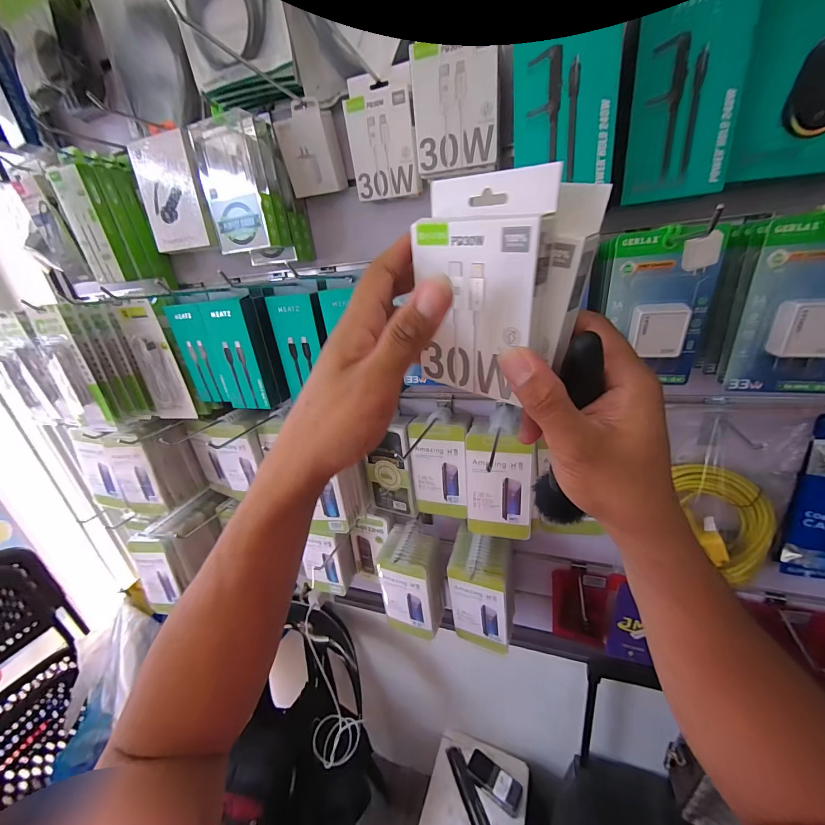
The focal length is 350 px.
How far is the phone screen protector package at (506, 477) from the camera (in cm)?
49.9
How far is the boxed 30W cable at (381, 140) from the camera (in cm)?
42.5
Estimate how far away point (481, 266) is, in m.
0.198
